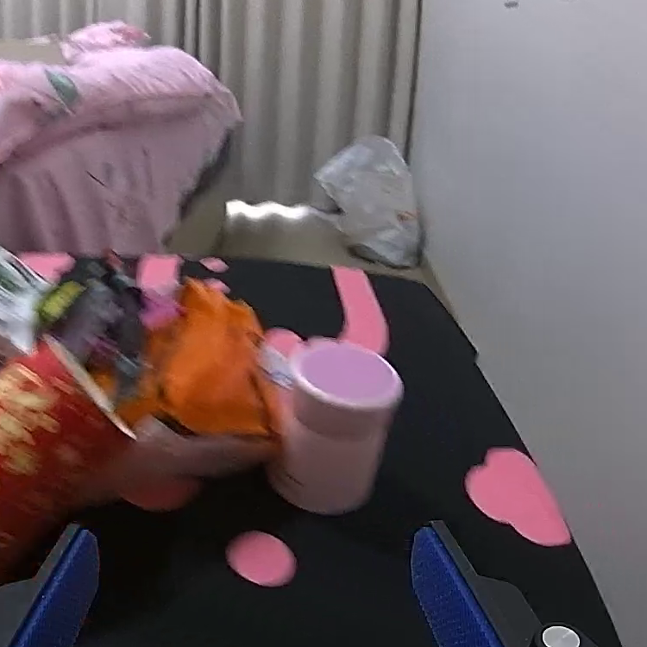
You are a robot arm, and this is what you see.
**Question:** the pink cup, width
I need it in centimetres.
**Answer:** 4.6

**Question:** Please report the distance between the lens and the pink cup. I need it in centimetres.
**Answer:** 22.0

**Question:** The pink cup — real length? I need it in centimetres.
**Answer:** 8.0

